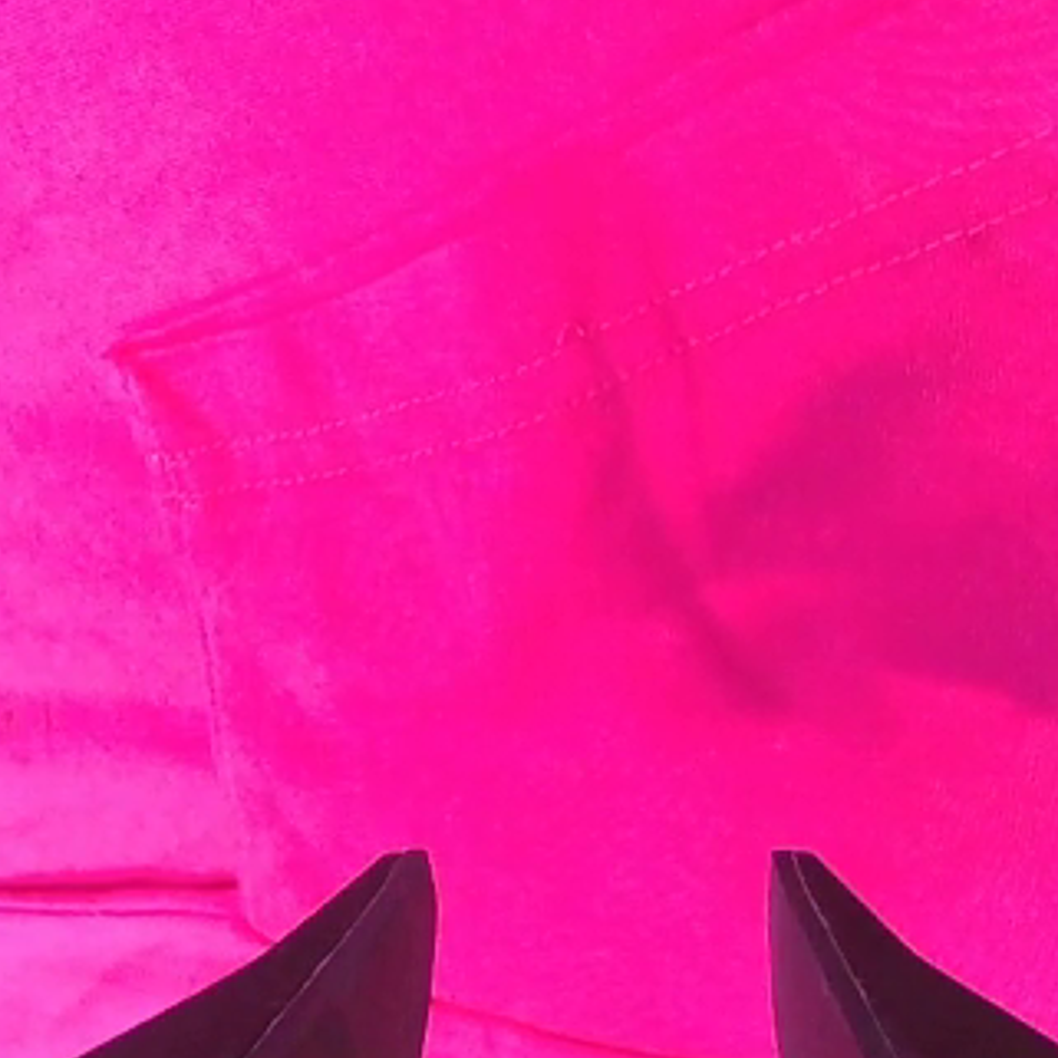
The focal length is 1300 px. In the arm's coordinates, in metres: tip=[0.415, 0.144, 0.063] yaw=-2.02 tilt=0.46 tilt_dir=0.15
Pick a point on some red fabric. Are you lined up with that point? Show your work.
Red fabric: at (1023, 416)
Where the gripper would land: (693, 699)
Gap right in the image ≈ 0.042 m
Gap up in the image ≈ 0.045 m
Image right, in the arm's axes = (cos(yaw), sin(yaw)) = (cos(-2.02), sin(-2.02)) = (-0.434, -0.901)
Image up, in the arm's axes = (-sin(yaw), cos(yaw)) = (0.901, -0.434)
Move = gap right × image right + gap up × image up = 0.042 × (-0.434, -0.901) + 0.045 × (0.901, -0.434) = (0.022, -0.057) m
New position = tip + move = (0.415, 0.144) + (0.022, -0.057) = (0.437, 0.087) m
Length of the move = √(0.022² + (-0.057)²) = 0.061 m
Lined up (within 0.02 m)? 0.061 ≥ 0.02, so no
